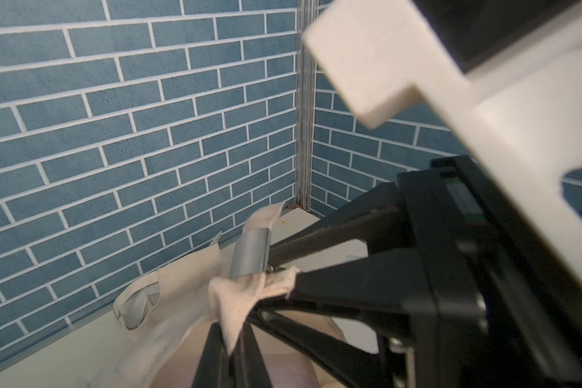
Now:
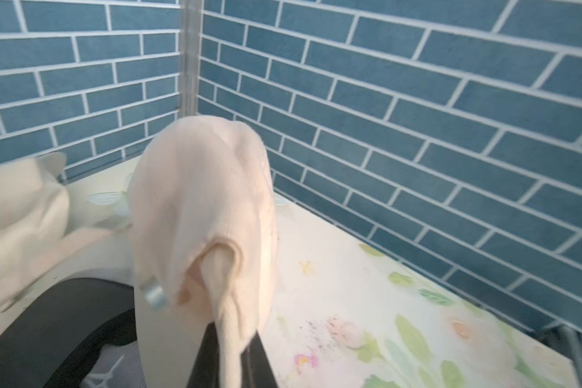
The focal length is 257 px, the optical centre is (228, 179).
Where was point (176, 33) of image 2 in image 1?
[292, 128]
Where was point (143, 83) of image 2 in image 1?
[268, 169]
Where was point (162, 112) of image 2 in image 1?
[281, 187]
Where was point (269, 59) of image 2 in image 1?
[377, 144]
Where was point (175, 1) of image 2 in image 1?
[291, 107]
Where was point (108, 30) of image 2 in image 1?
[247, 141]
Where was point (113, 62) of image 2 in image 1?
[249, 160]
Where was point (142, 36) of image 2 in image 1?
[268, 137]
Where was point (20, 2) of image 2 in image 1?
[202, 141]
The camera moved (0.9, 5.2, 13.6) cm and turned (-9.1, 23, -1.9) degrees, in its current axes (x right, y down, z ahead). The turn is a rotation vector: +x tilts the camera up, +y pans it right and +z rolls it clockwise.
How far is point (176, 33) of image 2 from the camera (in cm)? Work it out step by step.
In image 1: (292, 128)
Lens distortion: small, but non-square pixels can throw off triangulation
Estimated depth ≈ 54.9 cm
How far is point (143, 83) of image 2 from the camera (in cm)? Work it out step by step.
In image 1: (268, 169)
Lens distortion: small, but non-square pixels can throw off triangulation
Estimated depth ≈ 53.5 cm
